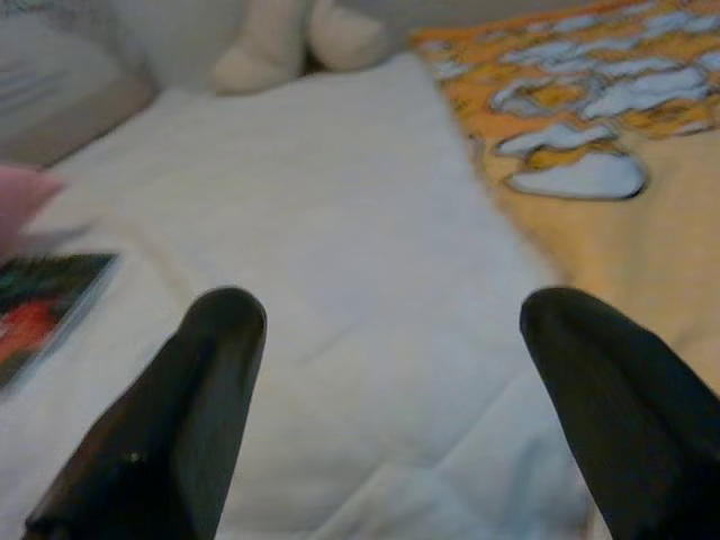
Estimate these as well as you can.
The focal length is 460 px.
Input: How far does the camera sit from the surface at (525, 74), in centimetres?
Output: 83.3
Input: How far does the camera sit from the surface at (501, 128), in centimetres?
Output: 63.0
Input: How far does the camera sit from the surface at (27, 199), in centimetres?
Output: 53.8
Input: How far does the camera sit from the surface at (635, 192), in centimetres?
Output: 42.5
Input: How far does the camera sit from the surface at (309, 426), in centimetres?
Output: 31.6
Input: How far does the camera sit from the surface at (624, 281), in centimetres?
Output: 34.3
